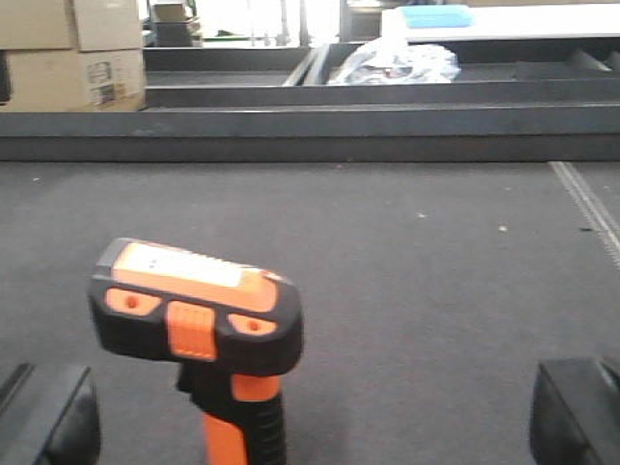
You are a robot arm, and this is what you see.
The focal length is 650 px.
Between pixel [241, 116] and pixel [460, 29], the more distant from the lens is pixel [460, 29].
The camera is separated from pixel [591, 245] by 0.695 metres.
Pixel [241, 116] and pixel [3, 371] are 0.496 metres apart.
